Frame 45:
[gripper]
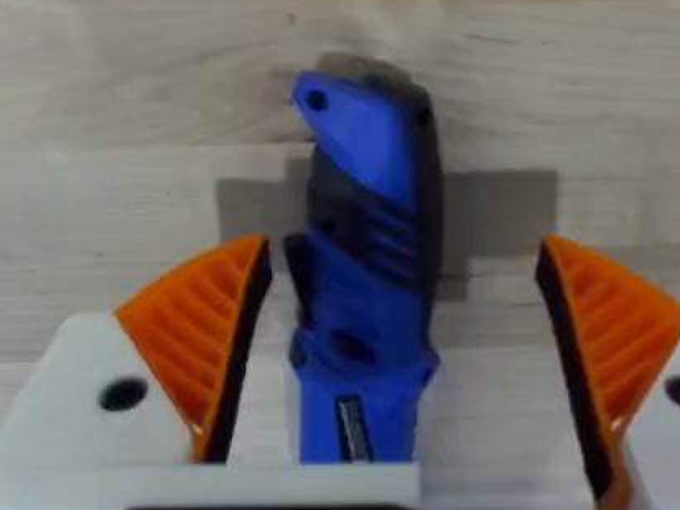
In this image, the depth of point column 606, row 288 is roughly 0.148 meters.
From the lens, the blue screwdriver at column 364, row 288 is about 0.185 meters away.
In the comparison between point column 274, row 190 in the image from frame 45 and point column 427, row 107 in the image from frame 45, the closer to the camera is point column 427, row 107 in the image from frame 45.
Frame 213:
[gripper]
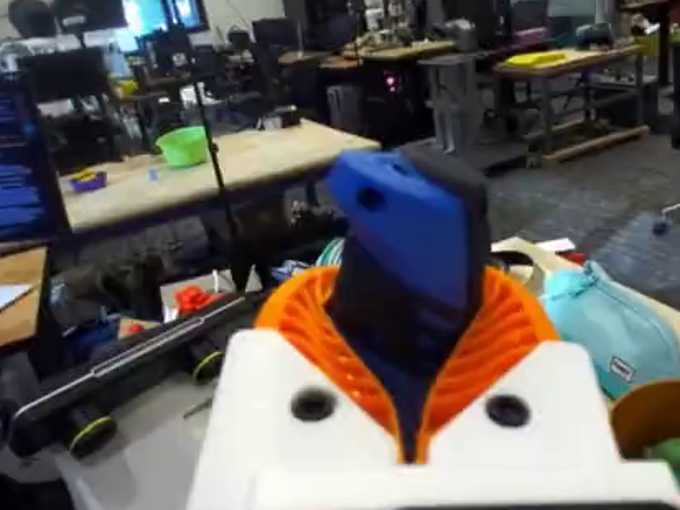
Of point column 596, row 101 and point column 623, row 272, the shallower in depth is point column 623, row 272.
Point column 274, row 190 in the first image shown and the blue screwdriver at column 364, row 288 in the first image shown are 0.057 meters apart.
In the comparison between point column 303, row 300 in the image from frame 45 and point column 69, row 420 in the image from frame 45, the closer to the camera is point column 69, row 420 in the image from frame 45.
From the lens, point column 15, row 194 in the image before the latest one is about 0.226 meters away.
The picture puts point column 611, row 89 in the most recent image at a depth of 3.490 meters.
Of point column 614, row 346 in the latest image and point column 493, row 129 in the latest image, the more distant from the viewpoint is point column 493, row 129 in the latest image.
